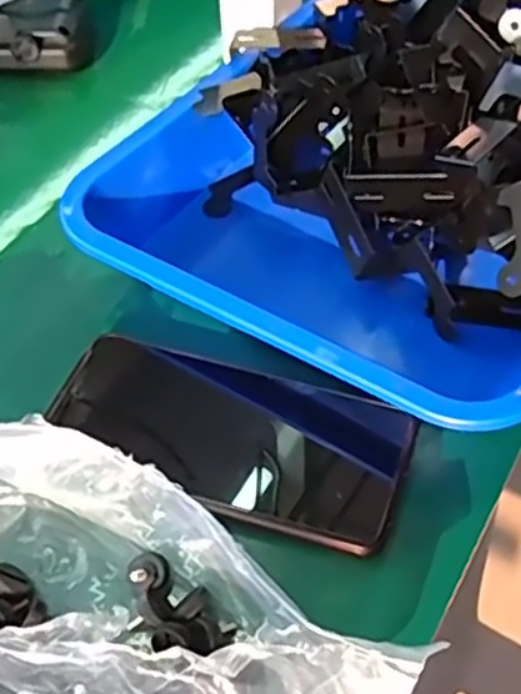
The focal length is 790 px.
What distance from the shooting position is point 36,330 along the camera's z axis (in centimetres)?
42.7

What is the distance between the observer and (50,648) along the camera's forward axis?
8.71 inches

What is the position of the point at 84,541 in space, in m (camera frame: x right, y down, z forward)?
(-0.073, 0.083, 0.341)

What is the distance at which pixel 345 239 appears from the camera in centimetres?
42.3

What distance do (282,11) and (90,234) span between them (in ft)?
0.74

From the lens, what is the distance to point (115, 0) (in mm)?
625

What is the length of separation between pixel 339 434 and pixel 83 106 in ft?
1.14

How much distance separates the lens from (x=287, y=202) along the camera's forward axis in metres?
0.47

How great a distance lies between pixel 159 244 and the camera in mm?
465

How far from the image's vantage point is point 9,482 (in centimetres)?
35.8

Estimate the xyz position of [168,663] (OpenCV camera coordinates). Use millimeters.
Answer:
(-24, 84, 210)

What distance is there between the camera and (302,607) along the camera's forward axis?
30.9 centimetres

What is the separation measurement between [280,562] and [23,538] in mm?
111

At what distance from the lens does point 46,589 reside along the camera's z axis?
331 millimetres

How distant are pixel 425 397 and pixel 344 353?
42 mm

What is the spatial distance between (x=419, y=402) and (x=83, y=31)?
40.2 cm

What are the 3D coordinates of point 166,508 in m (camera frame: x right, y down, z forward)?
(-0.038, 0.068, 0.334)
